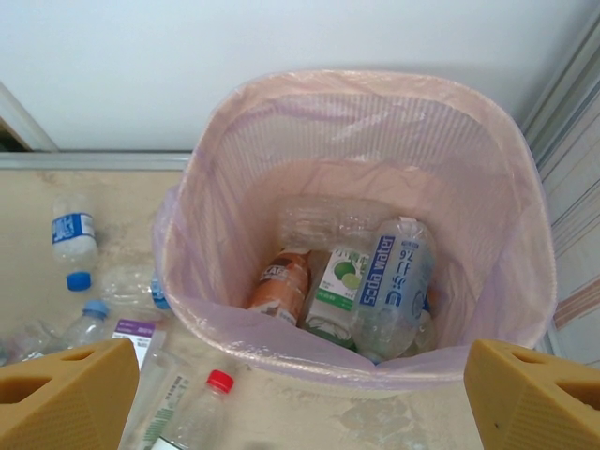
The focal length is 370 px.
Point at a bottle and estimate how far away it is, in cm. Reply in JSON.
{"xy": [194, 427], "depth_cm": 42.1}
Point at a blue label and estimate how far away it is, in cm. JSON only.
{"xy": [73, 225], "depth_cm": 55.1}
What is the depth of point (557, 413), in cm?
6.2
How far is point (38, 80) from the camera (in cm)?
64.8
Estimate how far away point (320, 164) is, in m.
0.41
